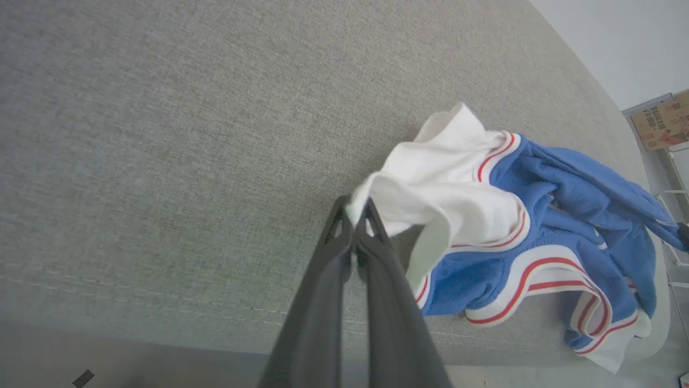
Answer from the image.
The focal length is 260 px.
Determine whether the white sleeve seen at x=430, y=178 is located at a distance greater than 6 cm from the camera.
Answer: yes
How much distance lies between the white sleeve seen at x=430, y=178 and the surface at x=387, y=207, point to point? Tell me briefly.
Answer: About 3.8 cm.
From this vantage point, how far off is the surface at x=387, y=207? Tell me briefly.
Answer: I'd estimate 10.8 cm.
